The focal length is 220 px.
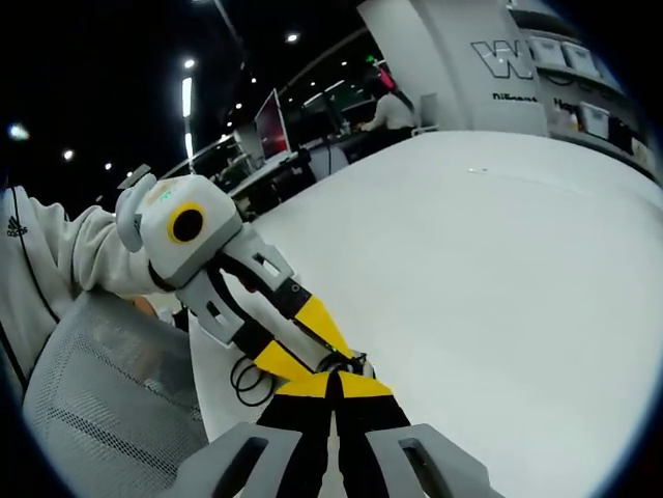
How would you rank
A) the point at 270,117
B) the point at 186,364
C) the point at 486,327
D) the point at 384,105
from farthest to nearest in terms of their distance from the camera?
the point at 384,105, the point at 270,117, the point at 186,364, the point at 486,327

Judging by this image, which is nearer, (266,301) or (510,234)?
(510,234)

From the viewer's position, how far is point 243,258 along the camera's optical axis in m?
0.15

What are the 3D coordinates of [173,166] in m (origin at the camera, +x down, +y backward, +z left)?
(-1.987, -3.338, 3.382)

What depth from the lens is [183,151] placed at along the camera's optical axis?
10.682ft

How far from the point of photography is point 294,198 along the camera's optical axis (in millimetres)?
619

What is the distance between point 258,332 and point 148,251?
91mm

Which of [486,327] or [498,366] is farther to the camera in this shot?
[486,327]

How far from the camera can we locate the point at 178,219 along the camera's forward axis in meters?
0.11

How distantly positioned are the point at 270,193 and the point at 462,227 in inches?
126.16

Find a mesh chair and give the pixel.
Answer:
(93,414)

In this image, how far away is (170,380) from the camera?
0.21 meters

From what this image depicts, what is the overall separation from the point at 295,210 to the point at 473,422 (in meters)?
0.52

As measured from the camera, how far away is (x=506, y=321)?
0.414ft

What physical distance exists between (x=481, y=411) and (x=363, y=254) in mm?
213

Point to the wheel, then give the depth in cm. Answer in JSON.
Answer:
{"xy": [355, 364], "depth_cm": 13.1}

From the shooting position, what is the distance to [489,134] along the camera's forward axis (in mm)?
594

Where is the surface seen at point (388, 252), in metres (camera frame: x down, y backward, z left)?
(-0.010, -0.251, -0.063)

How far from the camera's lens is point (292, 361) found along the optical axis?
4.94 inches
